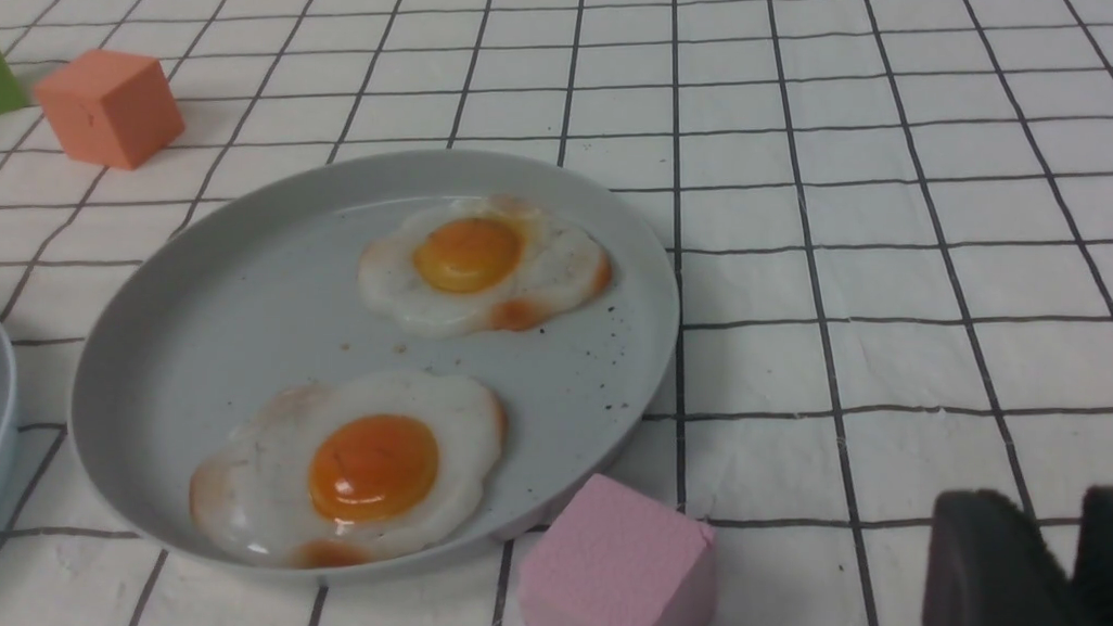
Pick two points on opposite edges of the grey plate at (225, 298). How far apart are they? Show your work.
Real size: about 18.3 cm
Edges: (70, 405), (677, 327)
Apparent size = sqrt((677 - 70)^2 + (405 - 327)^2) = 612 px
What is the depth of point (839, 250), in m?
0.353
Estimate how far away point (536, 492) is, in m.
0.281
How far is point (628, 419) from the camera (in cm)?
28.2
